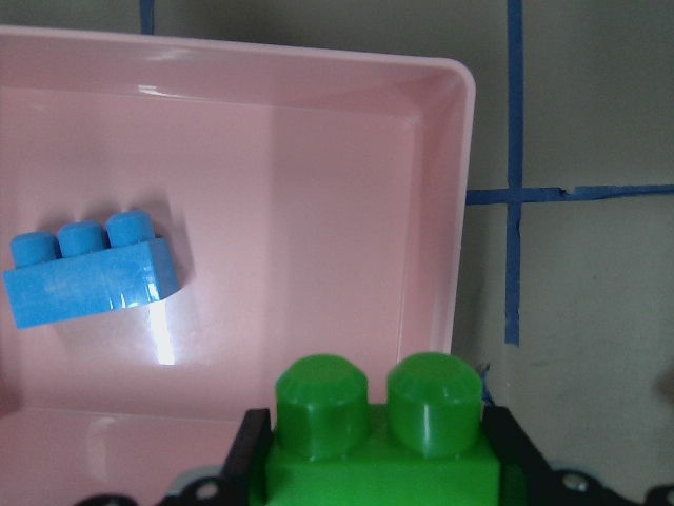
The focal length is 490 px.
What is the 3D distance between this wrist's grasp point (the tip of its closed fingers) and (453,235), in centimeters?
10.5

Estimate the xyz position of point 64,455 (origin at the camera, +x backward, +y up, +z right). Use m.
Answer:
(-0.305, -0.130, -0.176)

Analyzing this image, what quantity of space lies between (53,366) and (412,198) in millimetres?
273

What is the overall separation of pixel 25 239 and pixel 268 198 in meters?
0.150

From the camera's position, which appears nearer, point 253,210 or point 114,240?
point 114,240

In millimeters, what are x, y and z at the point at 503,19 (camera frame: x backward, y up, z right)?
(-318, 151, 105)

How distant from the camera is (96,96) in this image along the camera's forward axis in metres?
0.317

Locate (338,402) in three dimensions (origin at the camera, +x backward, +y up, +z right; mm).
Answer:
(-130, -41, -1)

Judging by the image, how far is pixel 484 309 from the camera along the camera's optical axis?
13.38 inches

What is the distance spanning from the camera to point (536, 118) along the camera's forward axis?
325 millimetres

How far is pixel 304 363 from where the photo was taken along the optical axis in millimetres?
146

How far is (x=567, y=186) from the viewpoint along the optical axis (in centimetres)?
33.1

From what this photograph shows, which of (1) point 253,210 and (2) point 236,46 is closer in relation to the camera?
(2) point 236,46

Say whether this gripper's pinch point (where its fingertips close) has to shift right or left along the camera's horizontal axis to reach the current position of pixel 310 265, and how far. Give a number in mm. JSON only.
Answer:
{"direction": "left", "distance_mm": 33}

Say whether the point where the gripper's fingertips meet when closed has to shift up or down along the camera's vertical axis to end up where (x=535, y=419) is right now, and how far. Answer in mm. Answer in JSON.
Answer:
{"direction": "down", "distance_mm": 62}

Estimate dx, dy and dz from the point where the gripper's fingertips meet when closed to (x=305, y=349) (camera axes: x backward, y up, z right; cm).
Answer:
(-17.8, -0.9, -3.7)

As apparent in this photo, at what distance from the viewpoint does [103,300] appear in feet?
0.984

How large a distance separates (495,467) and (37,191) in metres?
0.325

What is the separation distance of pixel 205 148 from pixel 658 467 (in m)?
0.397

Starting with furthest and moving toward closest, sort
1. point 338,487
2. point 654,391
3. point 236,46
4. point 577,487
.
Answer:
point 654,391, point 236,46, point 338,487, point 577,487

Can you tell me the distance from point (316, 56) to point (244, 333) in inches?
7.60

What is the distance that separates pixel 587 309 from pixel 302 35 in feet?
0.884

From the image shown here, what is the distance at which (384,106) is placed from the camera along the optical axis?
306 mm

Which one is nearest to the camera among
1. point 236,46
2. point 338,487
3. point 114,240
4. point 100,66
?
point 338,487

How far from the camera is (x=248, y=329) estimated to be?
33.5cm

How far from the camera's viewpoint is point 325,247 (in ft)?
1.081

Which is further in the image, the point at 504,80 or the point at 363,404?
the point at 504,80
